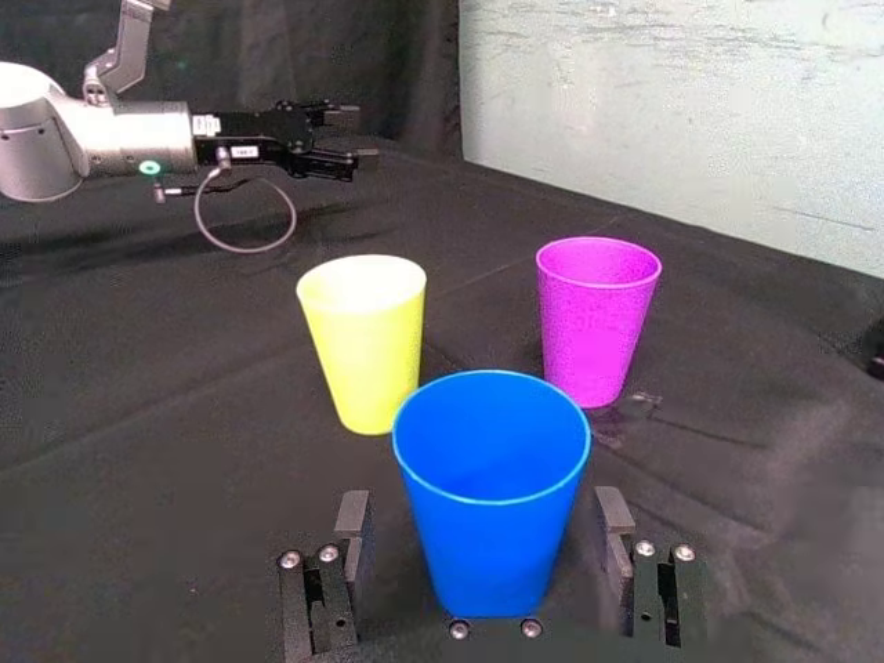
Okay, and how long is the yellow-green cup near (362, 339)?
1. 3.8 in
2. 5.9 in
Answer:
1
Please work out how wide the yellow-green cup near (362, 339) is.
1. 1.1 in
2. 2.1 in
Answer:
2
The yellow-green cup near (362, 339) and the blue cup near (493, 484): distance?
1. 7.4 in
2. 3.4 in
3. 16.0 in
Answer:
2
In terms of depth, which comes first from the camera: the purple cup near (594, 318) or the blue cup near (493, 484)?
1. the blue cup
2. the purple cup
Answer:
1
